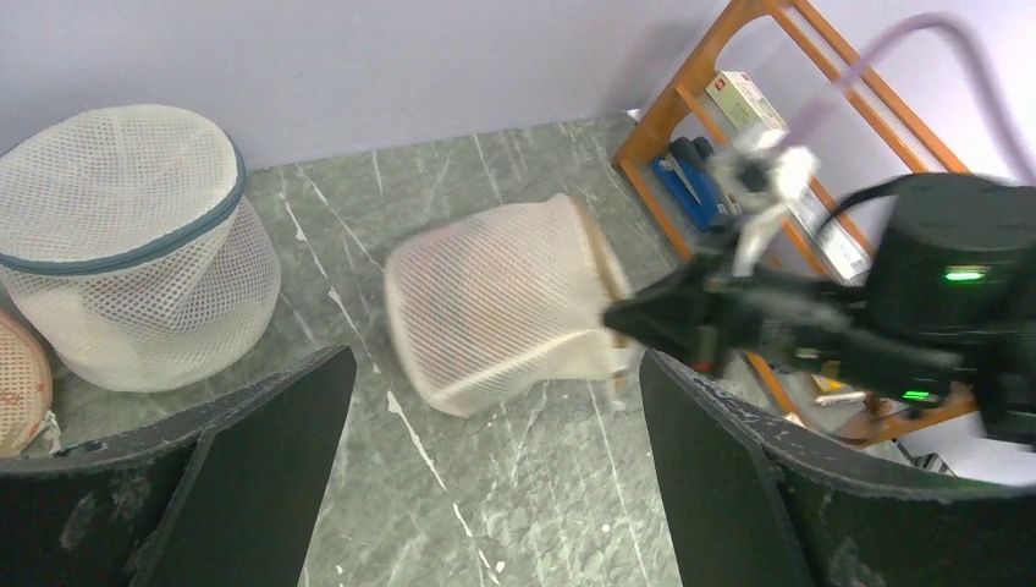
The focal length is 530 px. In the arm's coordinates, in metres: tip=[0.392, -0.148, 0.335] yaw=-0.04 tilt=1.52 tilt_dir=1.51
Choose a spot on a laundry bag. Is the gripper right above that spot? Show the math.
Laundry bag: at (142, 269)
Spot straight below the gripper: (346, 555)
Gap right in the image ~ -0.164 m
Gap up in the image ~ 0.127 m
Image right, in the arm's axes = (cos(yaw), sin(yaw)) = (cos(-0.04), sin(-0.04)) = (0.999, -0.040)
Image up, in the arm's axes = (-sin(yaw), cos(yaw)) = (0.040, 0.999)
Move = gap right * image right + gap up * image up = -0.164 * (0.999, -0.040) + 0.127 * (0.040, 0.999) = (-0.159, 0.133) m
Target = tip + move = (0.392, -0.148) + (-0.159, 0.133) = (0.233, -0.015) m
Length of the move = sqrt((-0.159)**2 + 0.133**2) = 0.207 m
Lined up (within 0.02 m)? 0.207 >= 0.02, so no
